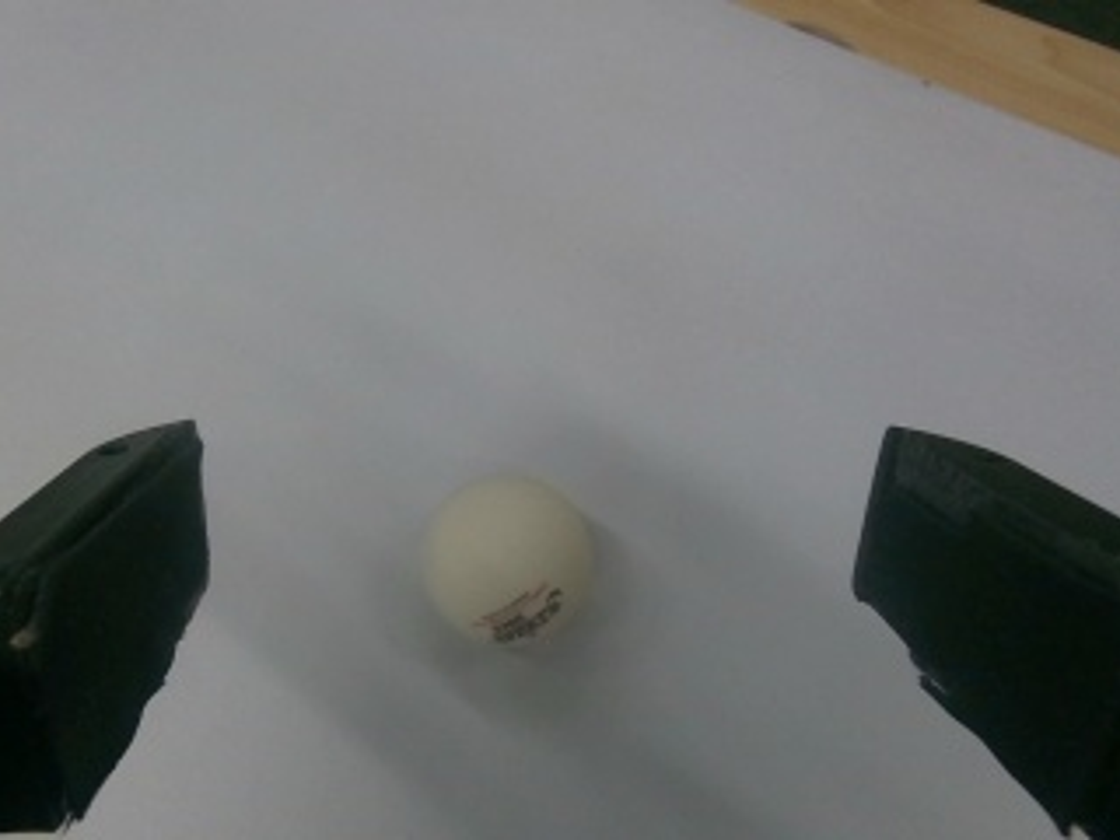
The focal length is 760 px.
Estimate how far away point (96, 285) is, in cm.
24.3
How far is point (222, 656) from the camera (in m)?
0.190
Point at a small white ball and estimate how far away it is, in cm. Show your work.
Pixel: (509, 561)
Opposite edges: (447, 622), (568, 500)
Apparent size = sqrt((568 - 447)^2 + (622 - 500)^2) = 172 px
Real size ≈ 3.9 cm
Distance from the camera = focal length * real size / apparent size = 760 * 3.9 / 172 = 17.2 cm
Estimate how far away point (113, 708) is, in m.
0.070
